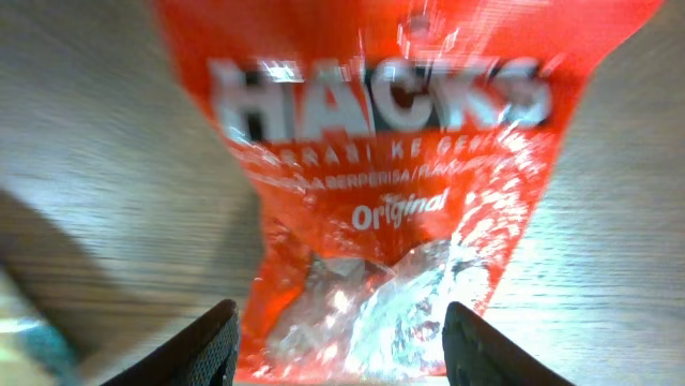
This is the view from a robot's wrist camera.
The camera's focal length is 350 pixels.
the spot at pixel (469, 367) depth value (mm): 76
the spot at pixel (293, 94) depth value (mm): 100
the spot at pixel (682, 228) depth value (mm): 140
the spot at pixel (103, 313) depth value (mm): 173
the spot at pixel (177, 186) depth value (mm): 134
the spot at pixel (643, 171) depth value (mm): 127
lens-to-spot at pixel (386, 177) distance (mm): 103
